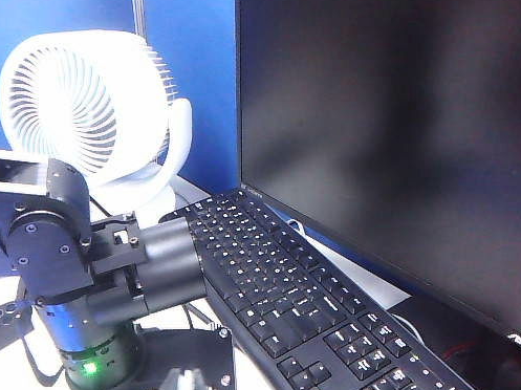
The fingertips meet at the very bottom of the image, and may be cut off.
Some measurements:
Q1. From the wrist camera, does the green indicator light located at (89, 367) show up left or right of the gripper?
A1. It's left for the green indicator light located at (89, 367).

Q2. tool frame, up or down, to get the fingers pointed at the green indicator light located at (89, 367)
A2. In gripper coordinates, the vertical direction toward the green indicator light located at (89, 367) is down.

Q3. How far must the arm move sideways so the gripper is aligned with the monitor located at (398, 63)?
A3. Probably 12.3 cm to the right.

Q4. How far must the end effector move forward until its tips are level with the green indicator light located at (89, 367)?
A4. Something like 14.7 cm.

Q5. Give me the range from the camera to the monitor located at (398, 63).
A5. It's about 33.9 cm away.

